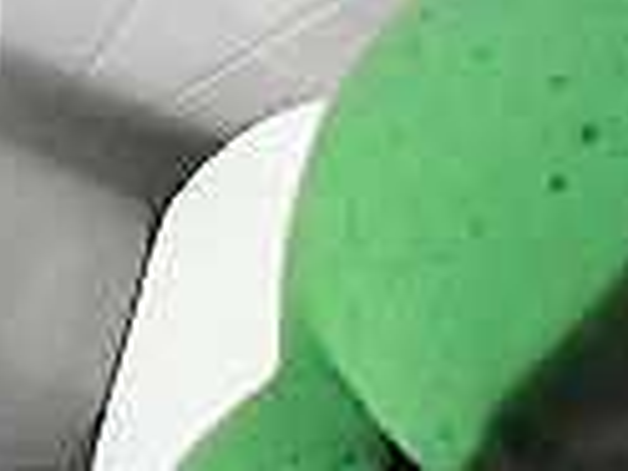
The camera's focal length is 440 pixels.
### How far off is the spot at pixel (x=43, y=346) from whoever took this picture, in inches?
19.6 in.

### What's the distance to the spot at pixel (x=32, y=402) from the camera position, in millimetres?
501 mm.

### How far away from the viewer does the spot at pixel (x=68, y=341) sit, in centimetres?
51.3 cm.

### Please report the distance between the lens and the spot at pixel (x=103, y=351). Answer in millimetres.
530 mm.

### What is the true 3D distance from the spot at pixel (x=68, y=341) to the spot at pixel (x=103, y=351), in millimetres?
39 mm.

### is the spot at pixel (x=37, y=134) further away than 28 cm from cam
Yes.

